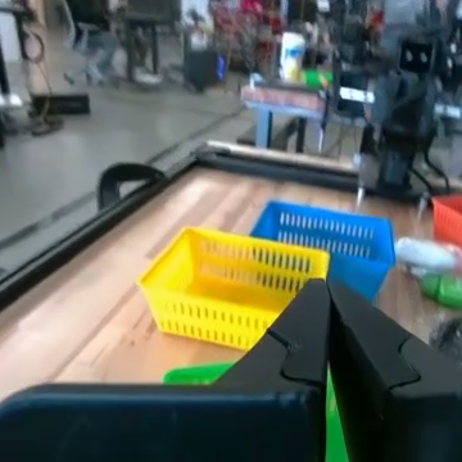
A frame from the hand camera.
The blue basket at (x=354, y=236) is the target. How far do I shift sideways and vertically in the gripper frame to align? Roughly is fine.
Right 7 centimeters and down 13 centimeters

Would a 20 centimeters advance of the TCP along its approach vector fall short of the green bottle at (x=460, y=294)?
Yes

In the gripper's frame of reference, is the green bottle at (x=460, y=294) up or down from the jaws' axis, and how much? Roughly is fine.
Down 16 centimeters

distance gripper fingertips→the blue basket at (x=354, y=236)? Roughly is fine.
43 centimeters

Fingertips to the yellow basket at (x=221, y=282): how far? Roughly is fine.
36 centimeters

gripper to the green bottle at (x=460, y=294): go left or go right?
Right

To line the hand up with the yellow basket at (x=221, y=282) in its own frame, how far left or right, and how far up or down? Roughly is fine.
Left 8 centimeters and down 15 centimeters

